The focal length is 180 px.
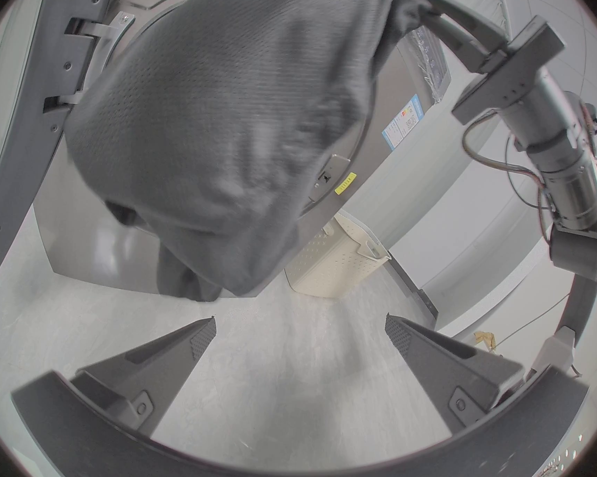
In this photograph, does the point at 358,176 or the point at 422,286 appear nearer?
the point at 358,176

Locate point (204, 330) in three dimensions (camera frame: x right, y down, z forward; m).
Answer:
(-0.049, 0.049, 0.084)

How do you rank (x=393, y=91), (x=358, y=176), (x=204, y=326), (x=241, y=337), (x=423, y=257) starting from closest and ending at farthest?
1. (x=204, y=326)
2. (x=393, y=91)
3. (x=358, y=176)
4. (x=241, y=337)
5. (x=423, y=257)

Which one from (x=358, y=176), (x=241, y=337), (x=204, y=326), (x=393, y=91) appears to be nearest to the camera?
(x=204, y=326)

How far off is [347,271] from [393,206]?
1.013 m

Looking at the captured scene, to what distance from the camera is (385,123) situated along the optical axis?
0.277 m

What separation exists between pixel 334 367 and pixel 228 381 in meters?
0.406

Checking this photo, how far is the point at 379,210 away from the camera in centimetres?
139.8

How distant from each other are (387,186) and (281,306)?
108.6 centimetres

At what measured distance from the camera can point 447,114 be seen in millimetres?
873

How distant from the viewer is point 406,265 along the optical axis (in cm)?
217.7

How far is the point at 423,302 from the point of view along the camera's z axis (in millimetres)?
2131

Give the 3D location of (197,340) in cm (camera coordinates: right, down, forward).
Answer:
(-5.0, 5.2, 7.7)

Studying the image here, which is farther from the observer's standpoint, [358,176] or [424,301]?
[424,301]

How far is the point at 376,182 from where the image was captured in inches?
43.66

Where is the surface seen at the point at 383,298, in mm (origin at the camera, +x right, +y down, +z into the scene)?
(685, 494, 1350)

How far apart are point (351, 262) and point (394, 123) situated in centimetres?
53.9

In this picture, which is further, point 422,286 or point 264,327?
point 422,286

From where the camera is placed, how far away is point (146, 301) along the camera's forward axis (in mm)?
363

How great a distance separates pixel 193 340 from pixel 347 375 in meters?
0.759

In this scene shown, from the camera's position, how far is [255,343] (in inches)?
19.51

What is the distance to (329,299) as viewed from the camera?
35.40 inches

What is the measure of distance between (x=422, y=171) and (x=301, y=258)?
1285 millimetres
